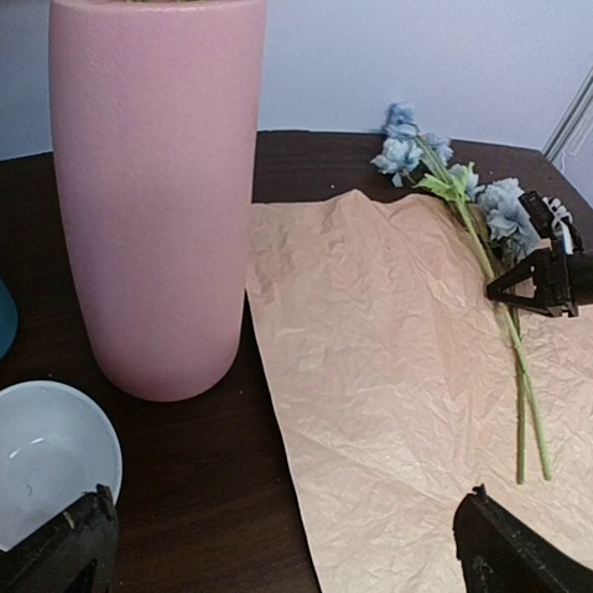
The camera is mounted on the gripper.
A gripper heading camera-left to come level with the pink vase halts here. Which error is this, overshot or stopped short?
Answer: stopped short
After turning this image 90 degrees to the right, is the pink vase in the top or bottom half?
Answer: top
